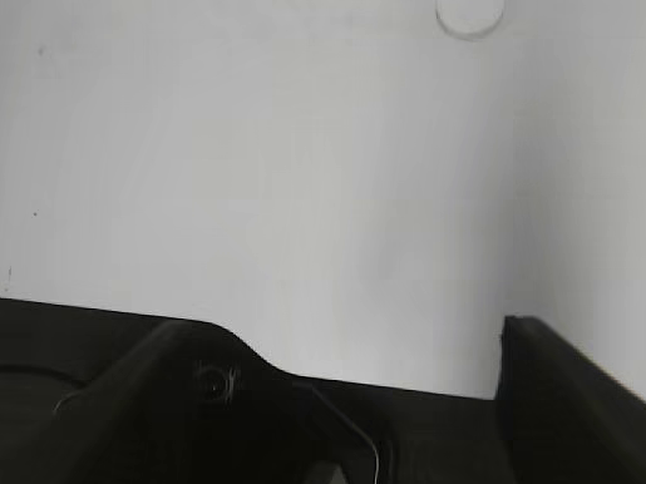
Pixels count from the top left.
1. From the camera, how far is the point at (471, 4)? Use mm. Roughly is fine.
363 millimeters
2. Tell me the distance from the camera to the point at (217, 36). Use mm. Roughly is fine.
389 millimeters
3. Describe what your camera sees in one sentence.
A mostly bare, pale white-grey surface with a small white round shape at the top edge, and dark gripper parts and a dark area along the bottom.
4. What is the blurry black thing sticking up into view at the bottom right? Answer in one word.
Gripper
